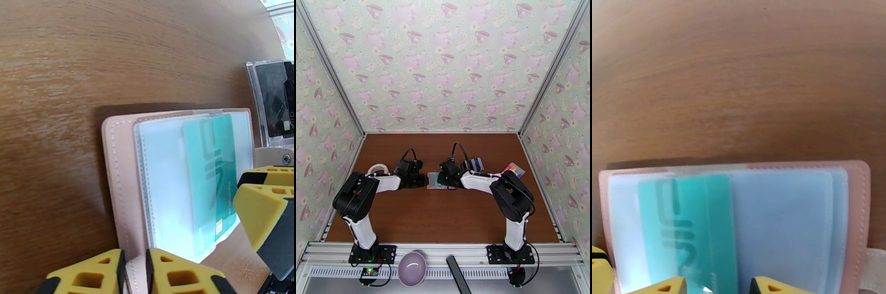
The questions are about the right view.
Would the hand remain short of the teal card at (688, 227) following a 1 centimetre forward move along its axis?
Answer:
yes
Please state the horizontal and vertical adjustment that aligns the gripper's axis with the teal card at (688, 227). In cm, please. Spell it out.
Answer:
left two centimetres / up one centimetre
